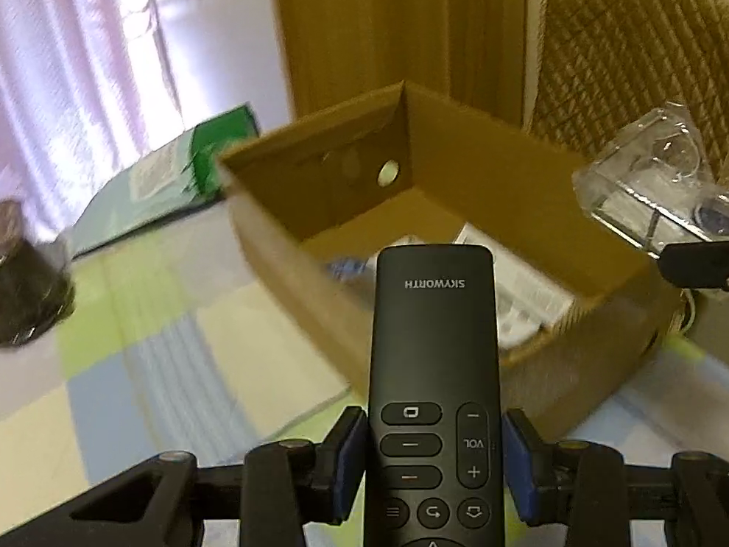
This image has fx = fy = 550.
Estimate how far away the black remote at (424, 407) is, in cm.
15.4
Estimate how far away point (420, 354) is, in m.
0.160
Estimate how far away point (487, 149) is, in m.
0.483
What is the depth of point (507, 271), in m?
0.404
